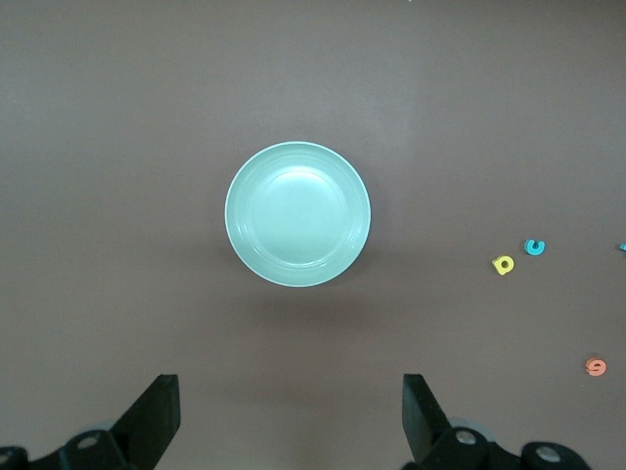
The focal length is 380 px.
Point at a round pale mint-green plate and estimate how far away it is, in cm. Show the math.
Pixel: (296, 211)
Endpoints: (225, 214), (370, 214)
Apparent span = 370 − 225 = 145 px
Actual span ≈ 19.6 cm
Distance = focal length × actual span ÷ apparent span = 380 × 19.6 ÷ 145 = 51.4 cm
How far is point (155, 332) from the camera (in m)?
0.572
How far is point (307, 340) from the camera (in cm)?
57.0
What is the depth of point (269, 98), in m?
0.512
